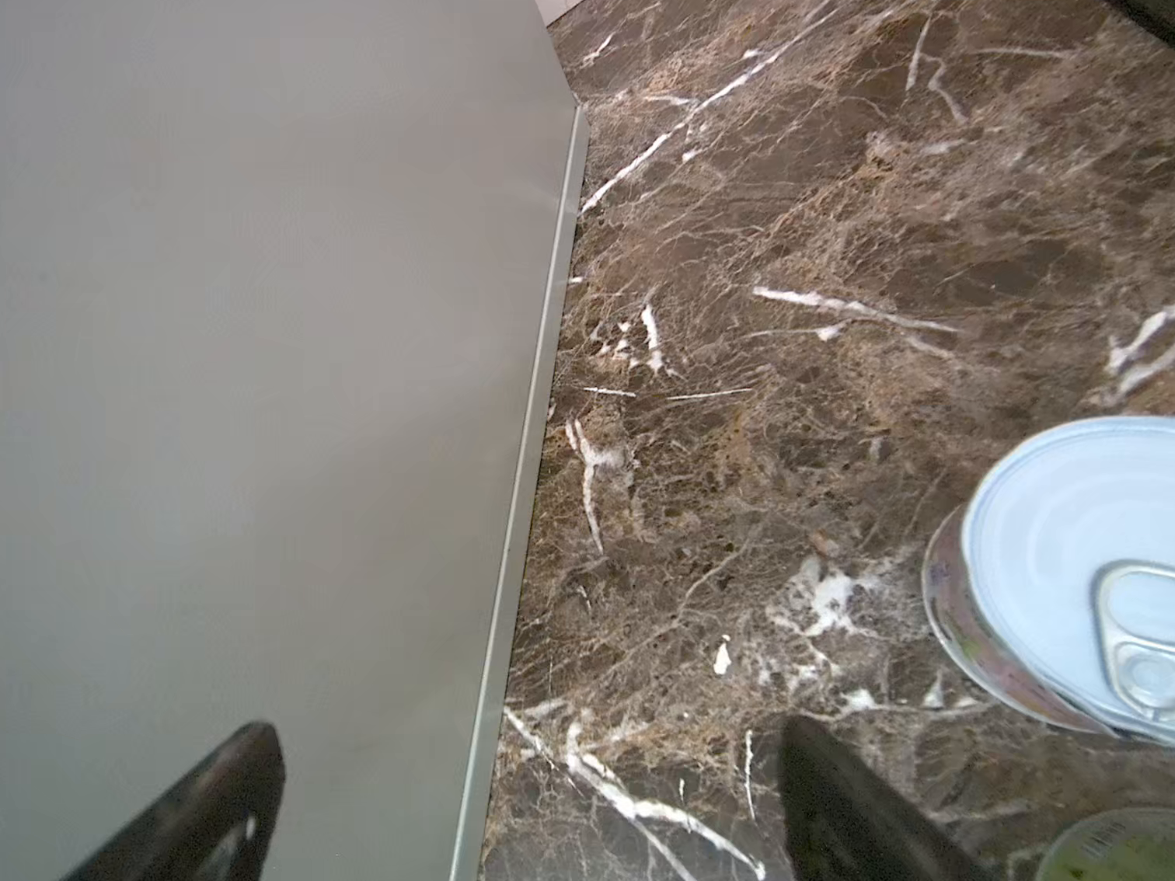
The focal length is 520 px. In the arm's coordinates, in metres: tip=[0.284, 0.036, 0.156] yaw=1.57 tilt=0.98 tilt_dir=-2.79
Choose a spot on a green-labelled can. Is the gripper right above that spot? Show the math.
Green-labelled can: pixel (1138, 867)
Spot straight below the gripper: (688, 724)
Gap right in the image ≈ 0.111 m
Gap up in the image ≈ -0.028 m
Image right, in the arm's axes = (cos(yaw), sin(yaw)) = (cos(1.57), sin(1.57)) = (0.001, 1.000)
Image up, in the arm's axes = (-sin(yaw), cos(yaw)) = (-1.000, 0.001)
Move = gap right · image right + gap up · image up = 0.111 · (0.001, 1.000) + (-0.028) · (-1.000, 0.001) = (0.028, 0.111) m
Goal = tip + move = (0.284, 0.036) + (0.028, 0.111) = (0.312, 0.147) m
Distance to move = √(0.028² + 0.111²) = 0.114 m
Lined up (within 0.02 m)? 0.114 ≥ 0.02, so no
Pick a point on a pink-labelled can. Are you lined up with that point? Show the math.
Pink-labelled can: pixel (1113, 587)
Spot straight below the gripper: (688, 724)
Gap right in the image ≈ 0.120 m
Gap up in the image ≈ 0.031 m
Image right, in the arm's axes = (cos(yaw), sin(yaw)) = (cos(1.57), sin(1.57)) = (0.001, 1.000)
Image up, in the arm's axes = (-sin(yaw), cos(yaw)) = (-1.000, 0.001)
Move = gap right · image right + gap up · image up = 0.120 · (0.001, 1.000) + 0.031 · (-1.000, 0.001) = (-0.031, 0.120) m
Goal = tip + move = (0.284, 0.036) + (-0.031, 0.120) = (0.253, 0.156) m
Distance to move = √((-0.031)² + 0.120²) = 0.124 m
Lined up (within 0.02 m)? 0.124 ≥ 0.02, so no
